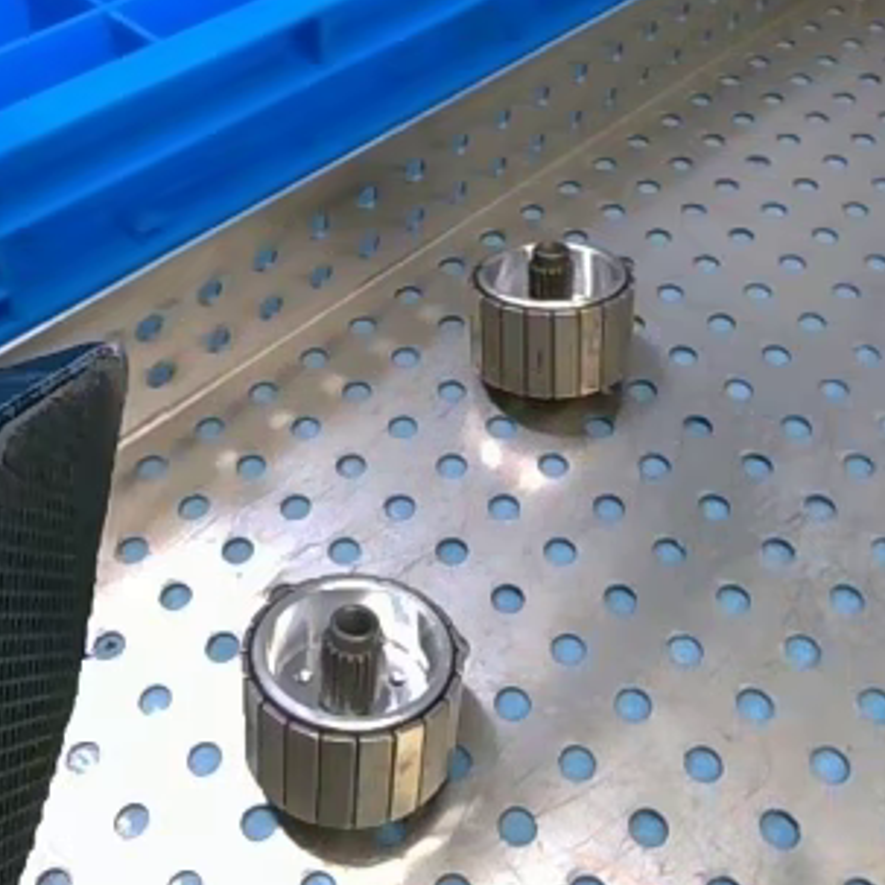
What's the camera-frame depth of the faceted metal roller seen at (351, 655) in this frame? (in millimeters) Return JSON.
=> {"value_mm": 174}
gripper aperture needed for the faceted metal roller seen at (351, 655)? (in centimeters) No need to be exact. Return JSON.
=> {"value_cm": 3}
